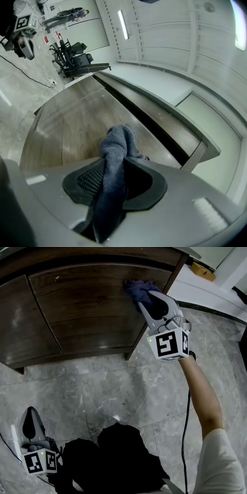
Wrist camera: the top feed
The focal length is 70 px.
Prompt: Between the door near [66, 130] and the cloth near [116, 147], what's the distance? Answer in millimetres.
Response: The distance is about 177 mm.

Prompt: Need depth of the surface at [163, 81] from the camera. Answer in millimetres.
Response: 1343 mm.

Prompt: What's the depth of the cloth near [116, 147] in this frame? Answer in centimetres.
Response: Looks like 9.7 cm.

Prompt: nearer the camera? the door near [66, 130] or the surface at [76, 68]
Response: That would be the door near [66, 130].

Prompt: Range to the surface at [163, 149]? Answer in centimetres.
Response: 11.6 cm from the camera.

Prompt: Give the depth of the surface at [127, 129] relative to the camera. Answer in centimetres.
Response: It's about 10.8 cm away.

